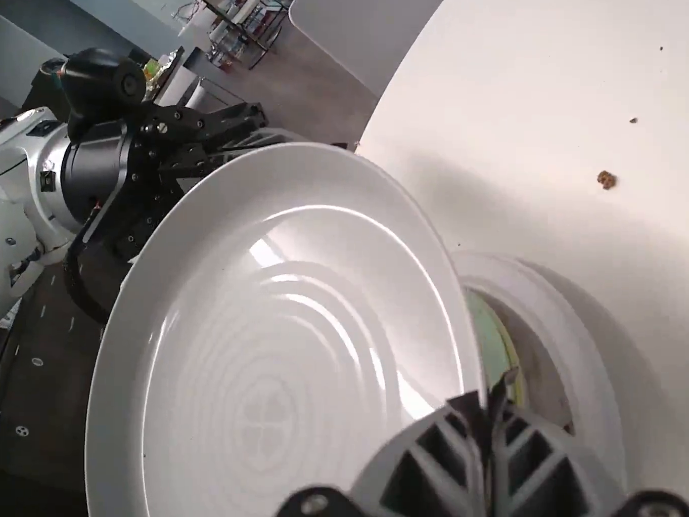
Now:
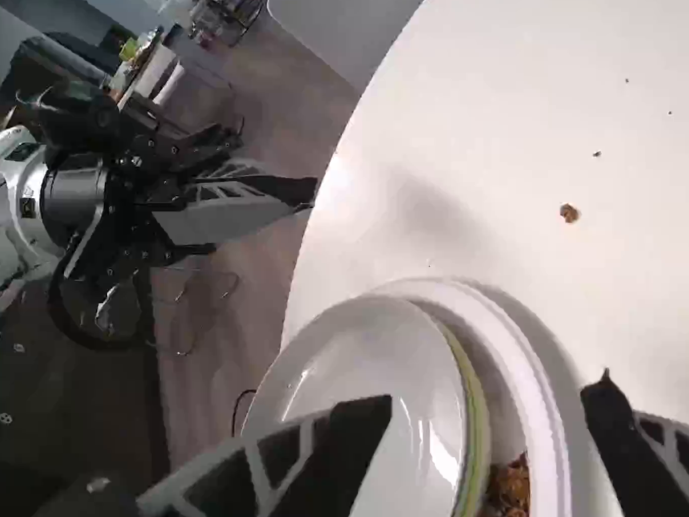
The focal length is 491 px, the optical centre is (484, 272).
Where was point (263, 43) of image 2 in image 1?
[281, 64]
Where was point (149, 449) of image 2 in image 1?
hidden
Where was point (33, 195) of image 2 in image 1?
[54, 168]
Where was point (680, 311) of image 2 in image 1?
out of view
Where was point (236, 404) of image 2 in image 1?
hidden
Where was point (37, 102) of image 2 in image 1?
[61, 70]
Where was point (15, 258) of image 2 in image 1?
[33, 237]
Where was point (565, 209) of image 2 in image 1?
[602, 176]
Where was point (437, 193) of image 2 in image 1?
[465, 174]
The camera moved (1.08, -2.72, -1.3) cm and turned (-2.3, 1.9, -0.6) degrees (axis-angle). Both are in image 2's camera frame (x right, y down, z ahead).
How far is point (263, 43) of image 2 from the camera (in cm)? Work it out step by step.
Same point in image 1: (281, 64)
Lens distortion: too large to triangulate
Depth ≈ 398.3 cm
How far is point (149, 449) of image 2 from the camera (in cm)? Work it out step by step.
Same point in image 1: hidden, so can't triangulate
Depth ≈ 199.2 cm
